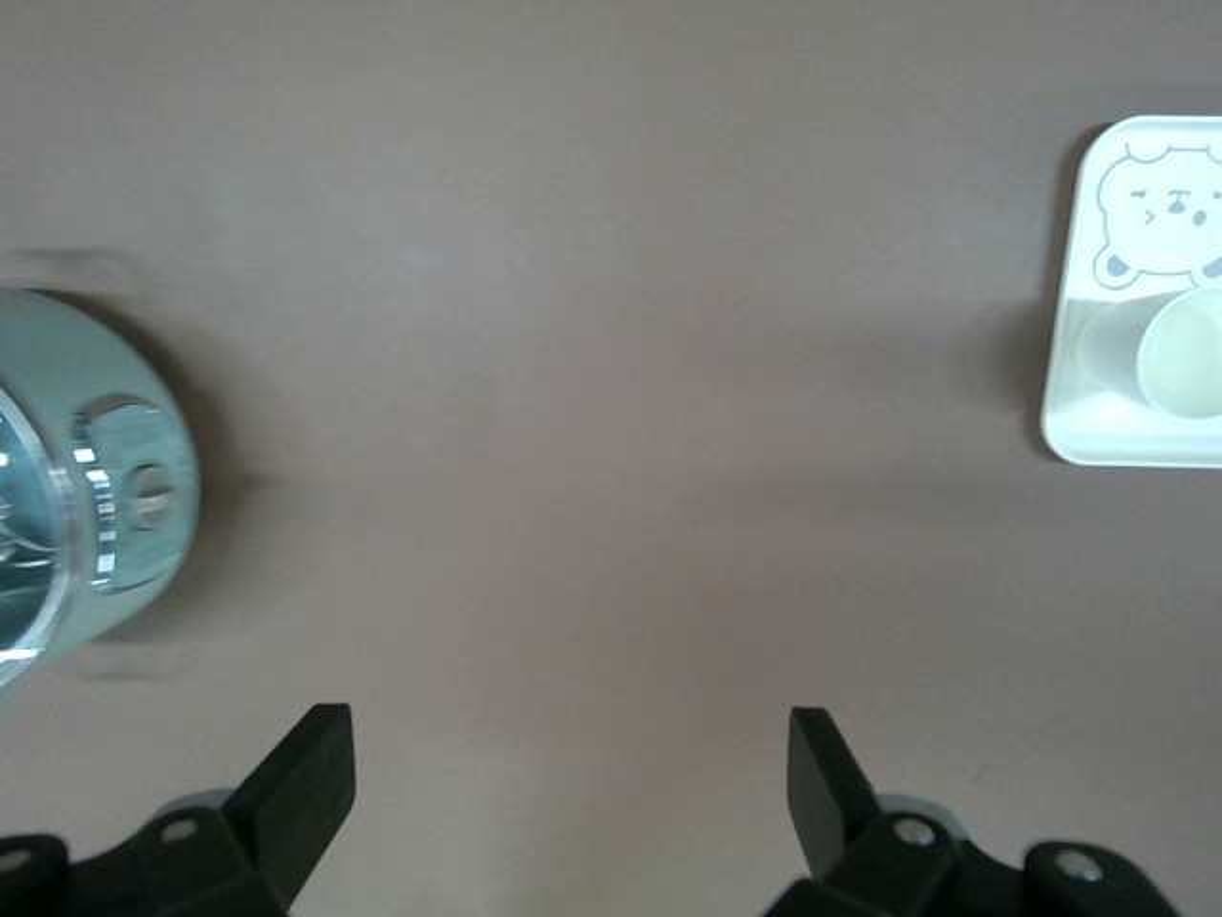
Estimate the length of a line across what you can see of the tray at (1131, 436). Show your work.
Physical span: about 22.3 cm
Edge pixels: (1131, 119), (1131, 467)
Span in the image = 467 - 119 = 348 px
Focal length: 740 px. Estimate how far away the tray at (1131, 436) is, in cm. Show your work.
Depth = focal length * physical span / span in the image = 740 * 22.3 / 348 = 47.4 cm
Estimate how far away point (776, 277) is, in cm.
49.3
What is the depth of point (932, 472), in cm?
51.8
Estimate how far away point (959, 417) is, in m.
0.509
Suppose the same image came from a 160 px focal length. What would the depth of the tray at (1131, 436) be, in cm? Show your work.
Depth = focal length * physical span / span in the image = 160 * 22.3 / 348 = 10.3 cm
